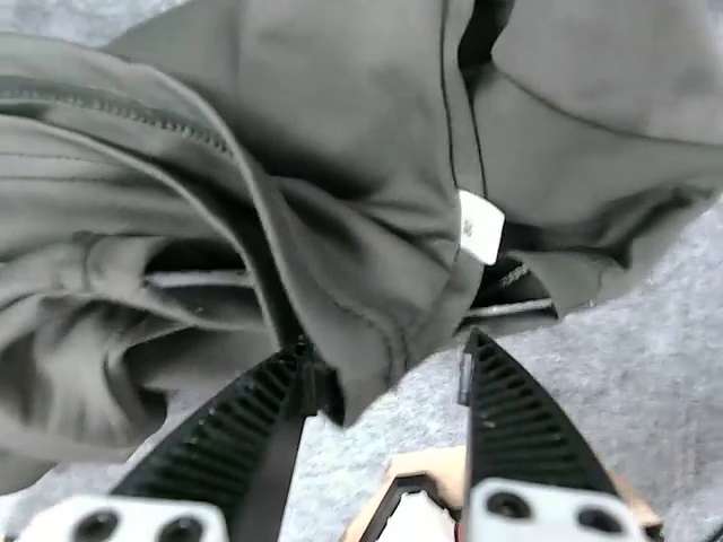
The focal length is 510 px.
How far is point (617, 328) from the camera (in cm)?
18.4
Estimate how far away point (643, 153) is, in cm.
15.4
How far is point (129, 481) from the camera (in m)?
0.08
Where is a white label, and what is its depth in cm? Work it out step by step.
Location: (480, 227)
Edges: (460, 227), (503, 227)
Apparent size = 503 − 460 = 43 px
True size ≈ 1.3 cm
Distance = focal length × true size ÷ apparent size = 510 × 1.3 ÷ 43 = 15.4 cm
